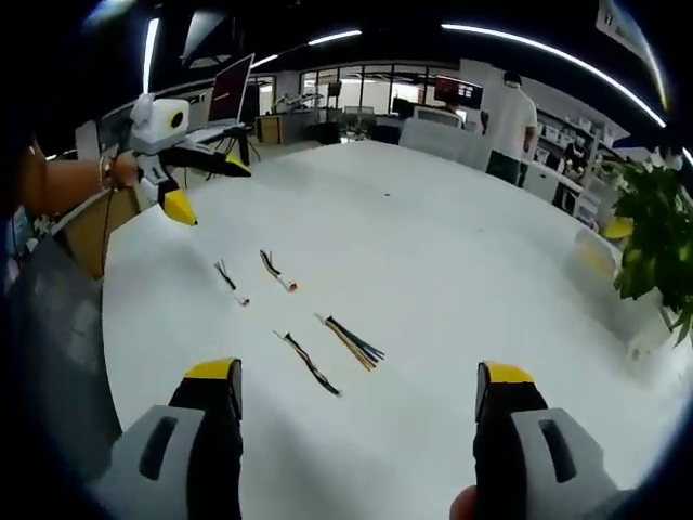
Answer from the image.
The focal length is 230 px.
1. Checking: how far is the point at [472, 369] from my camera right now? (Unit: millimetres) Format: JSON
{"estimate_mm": 185}
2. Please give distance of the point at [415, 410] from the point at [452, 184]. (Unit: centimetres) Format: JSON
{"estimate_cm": 60.8}
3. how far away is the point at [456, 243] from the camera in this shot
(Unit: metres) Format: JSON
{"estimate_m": 0.353}
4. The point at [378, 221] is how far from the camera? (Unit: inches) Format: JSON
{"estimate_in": 15.3}
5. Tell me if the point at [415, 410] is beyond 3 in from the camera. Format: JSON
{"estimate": true}
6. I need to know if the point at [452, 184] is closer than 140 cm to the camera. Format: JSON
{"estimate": true}
